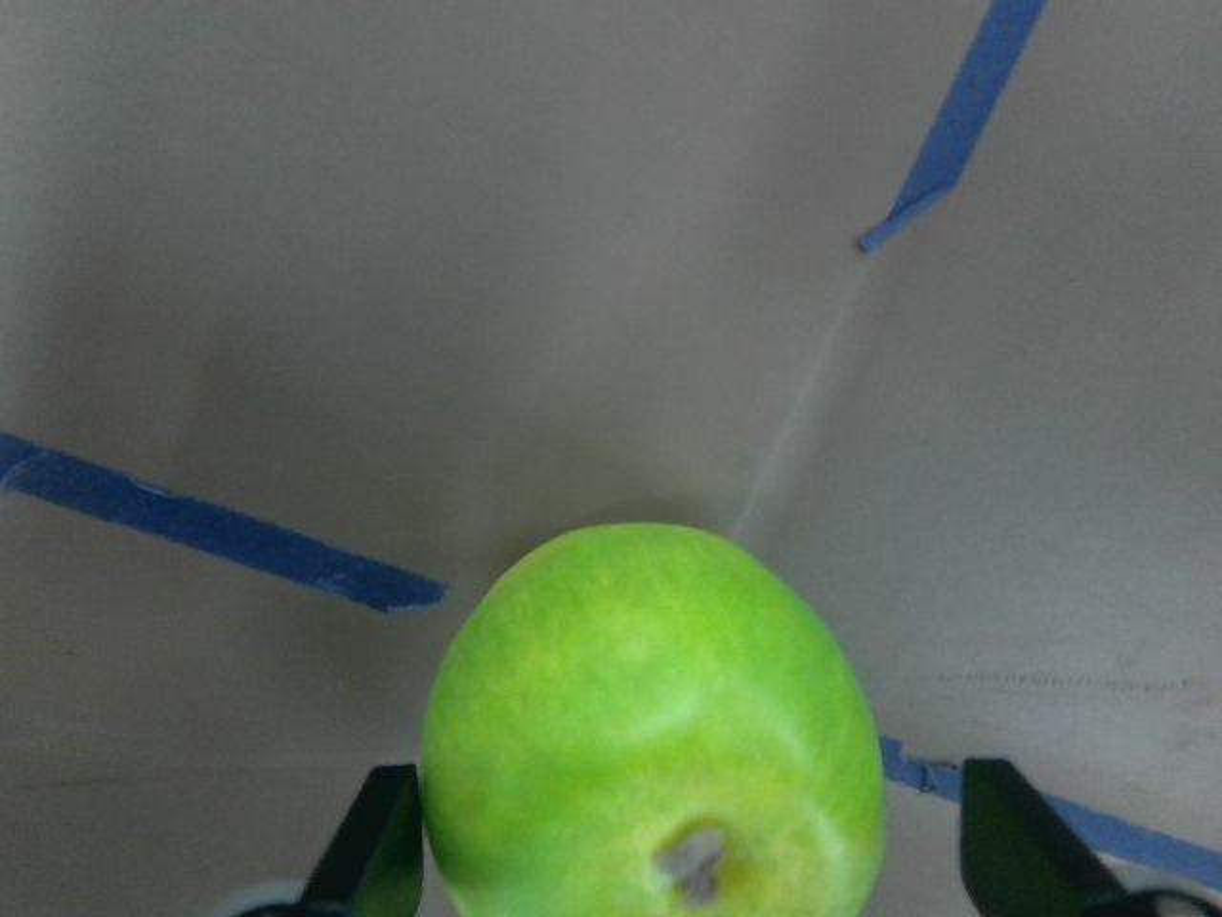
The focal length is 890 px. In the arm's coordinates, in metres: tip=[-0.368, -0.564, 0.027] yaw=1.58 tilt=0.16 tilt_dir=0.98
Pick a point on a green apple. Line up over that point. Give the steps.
Green apple: at (652, 744)
Going straight down, the gripper lands at: (684, 779)
Offset right in the picture ≈ -0.009 m
Offset up in the picture ≈ 0.020 m
Picture right, in the arm's axes = (cos(yaw), sin(yaw)) = (cos(1.58), sin(1.58)) = (-0.009, 1.000)
Picture up, in the arm's axes = (-sin(yaw), cos(yaw)) = (-1.000, -0.009)
Move = offset right × picture right + offset up × picture up = -0.009 × (-0.009, 1.000) + 0.020 × (-1.000, -0.009) = (-0.020, -0.009) m
Target = tip + move = (-0.368, -0.564) + (-0.020, -0.009) = (-0.388, -0.573) m
Length of the move = √((-0.020)² + (-0.009)²) = 0.022 m
Lined up to begin with (within 0.02 m)? 0.022 ≥ 0.02, so no
